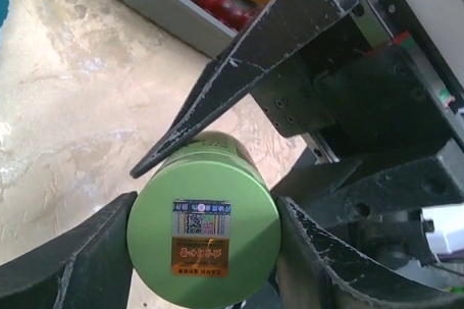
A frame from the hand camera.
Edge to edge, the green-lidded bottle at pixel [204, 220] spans 0.05 m.
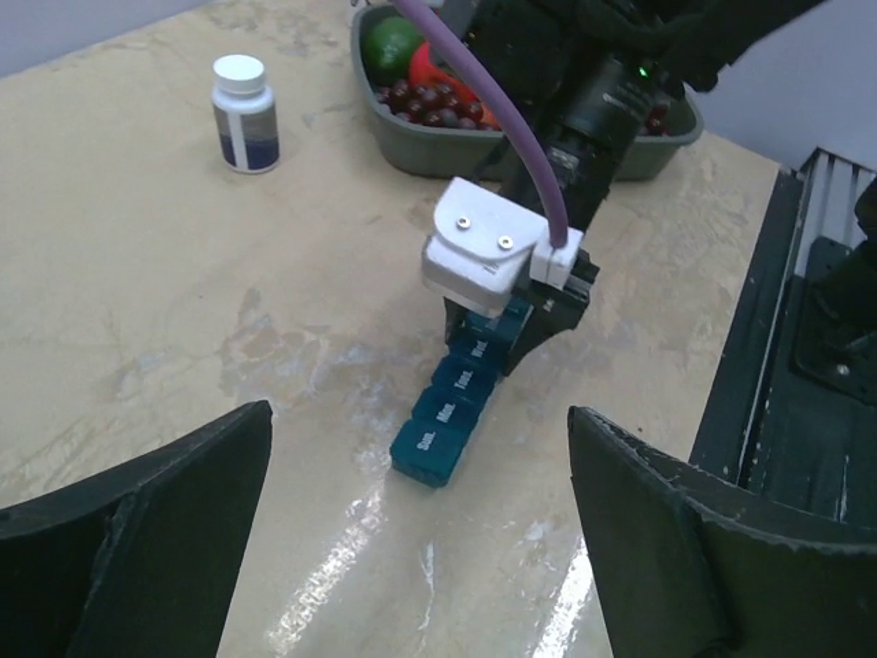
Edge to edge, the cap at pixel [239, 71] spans 0.04 m.
